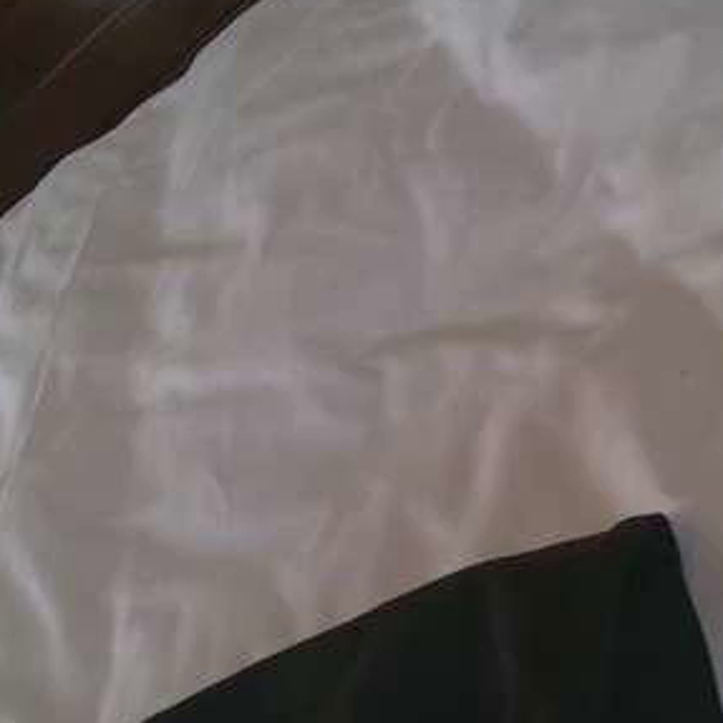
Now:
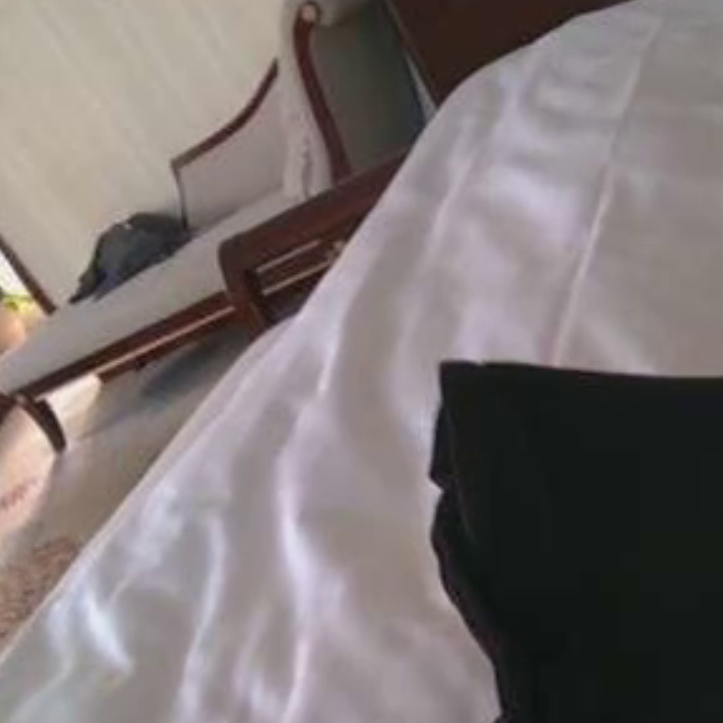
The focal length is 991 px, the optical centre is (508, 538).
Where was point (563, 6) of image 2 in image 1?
[98, 112]
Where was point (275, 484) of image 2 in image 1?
out of view
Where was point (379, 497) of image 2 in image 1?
out of view
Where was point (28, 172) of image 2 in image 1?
out of view
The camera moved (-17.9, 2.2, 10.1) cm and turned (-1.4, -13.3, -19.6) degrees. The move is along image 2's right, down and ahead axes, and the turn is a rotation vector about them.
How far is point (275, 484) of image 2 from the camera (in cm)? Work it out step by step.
Match in image 1: out of view, so can't triangulate
Depth ≈ 57.3 cm
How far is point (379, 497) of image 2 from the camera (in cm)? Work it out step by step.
Match in image 1: out of view, so can't triangulate
Depth ≈ 50.2 cm
